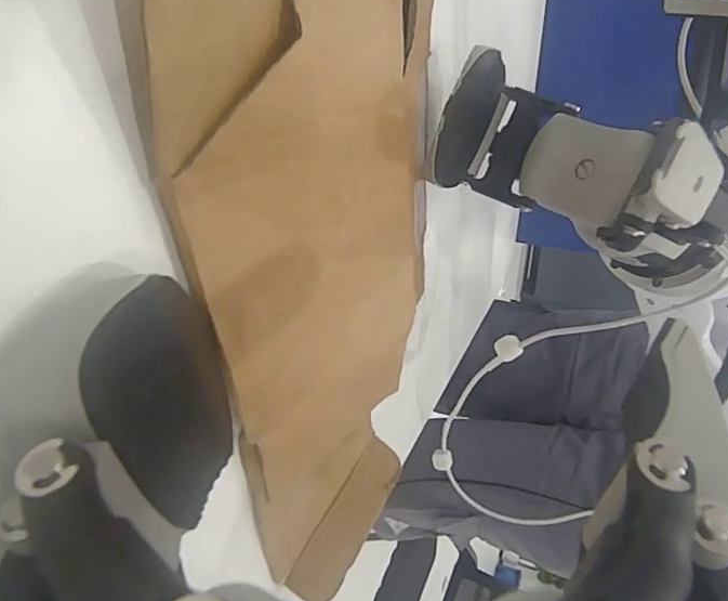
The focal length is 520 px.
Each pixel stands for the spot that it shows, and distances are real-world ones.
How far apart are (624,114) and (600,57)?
5.9 centimetres

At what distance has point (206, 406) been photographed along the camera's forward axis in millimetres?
117

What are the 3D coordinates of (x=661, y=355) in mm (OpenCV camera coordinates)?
(64, 12, 108)

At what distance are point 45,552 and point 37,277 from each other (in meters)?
0.039

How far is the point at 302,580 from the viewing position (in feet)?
0.640

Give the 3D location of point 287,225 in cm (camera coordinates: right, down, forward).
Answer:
(-1.8, -1.8, 12.4)

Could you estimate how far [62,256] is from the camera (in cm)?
8.1

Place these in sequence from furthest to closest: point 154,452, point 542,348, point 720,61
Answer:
point 542,348 > point 720,61 > point 154,452

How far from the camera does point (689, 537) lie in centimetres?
7.6

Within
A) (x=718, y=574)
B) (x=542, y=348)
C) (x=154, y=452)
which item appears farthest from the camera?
(x=542, y=348)

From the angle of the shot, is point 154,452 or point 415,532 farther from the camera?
point 415,532

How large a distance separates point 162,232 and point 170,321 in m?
0.017

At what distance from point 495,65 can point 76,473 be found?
207 mm

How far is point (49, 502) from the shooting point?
0.074m

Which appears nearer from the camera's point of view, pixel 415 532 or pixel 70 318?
pixel 70 318

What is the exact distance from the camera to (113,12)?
0.263 ft

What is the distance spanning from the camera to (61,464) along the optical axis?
8.2 centimetres

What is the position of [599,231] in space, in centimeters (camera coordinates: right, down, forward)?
(9.6, -2.8, 20.7)

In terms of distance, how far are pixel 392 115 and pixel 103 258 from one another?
0.089 metres

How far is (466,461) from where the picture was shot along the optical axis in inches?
31.46

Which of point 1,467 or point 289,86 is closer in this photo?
point 1,467

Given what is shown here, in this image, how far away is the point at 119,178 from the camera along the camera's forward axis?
88mm

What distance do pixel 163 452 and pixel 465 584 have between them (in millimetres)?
1926
